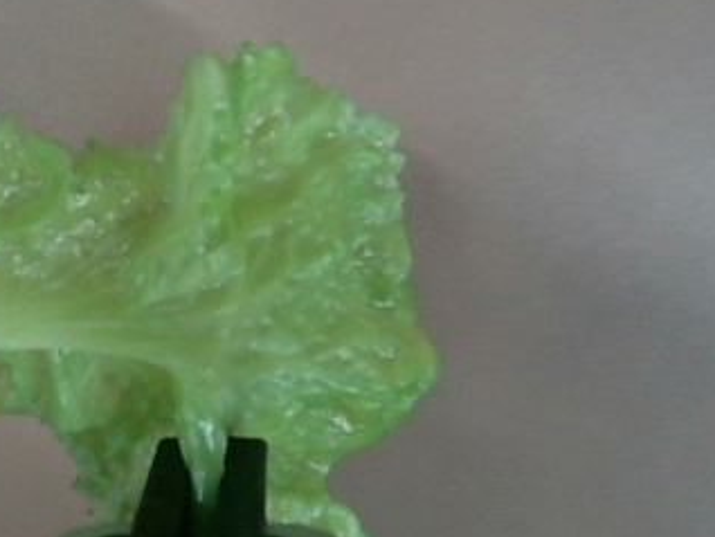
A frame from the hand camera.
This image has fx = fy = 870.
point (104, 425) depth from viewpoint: 16 centimetres
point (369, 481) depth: 28 centimetres
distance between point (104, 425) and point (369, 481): 14 centimetres
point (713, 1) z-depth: 25 centimetres
